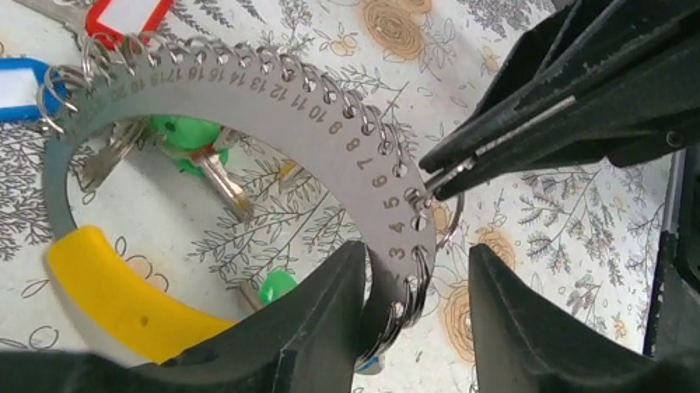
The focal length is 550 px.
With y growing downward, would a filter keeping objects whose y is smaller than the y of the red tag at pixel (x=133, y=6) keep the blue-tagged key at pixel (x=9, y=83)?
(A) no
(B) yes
A

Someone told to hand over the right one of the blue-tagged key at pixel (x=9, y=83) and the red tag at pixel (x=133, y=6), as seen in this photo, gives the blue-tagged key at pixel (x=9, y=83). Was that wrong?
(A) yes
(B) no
A

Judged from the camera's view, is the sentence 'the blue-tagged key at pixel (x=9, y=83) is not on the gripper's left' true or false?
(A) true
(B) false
B

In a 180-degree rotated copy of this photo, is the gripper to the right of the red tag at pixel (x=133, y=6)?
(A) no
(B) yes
A

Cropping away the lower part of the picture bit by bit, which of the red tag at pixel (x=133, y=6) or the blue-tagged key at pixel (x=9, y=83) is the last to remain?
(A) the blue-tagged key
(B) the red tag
B

